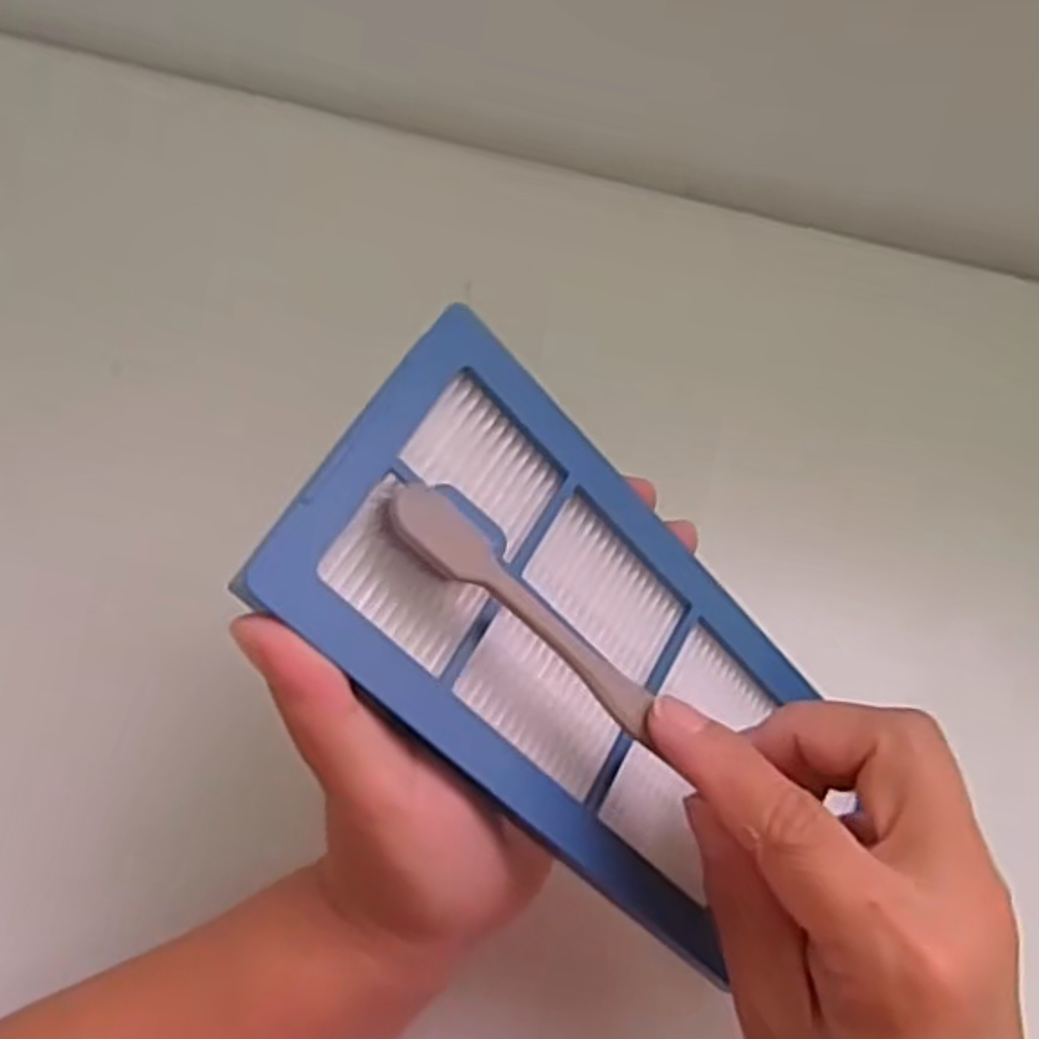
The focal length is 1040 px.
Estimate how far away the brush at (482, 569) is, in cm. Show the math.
Opposite edges: (392, 488), (649, 743)
Physical span across the view ≈ 8.2 cm
Span in the image = sqrt((649 - 392)^2 + (743 - 488)^2) = 362 px
Distance from the camera = focal length * physical span / span in the image = 1040 * 8.2 / 362 = 23.6 cm
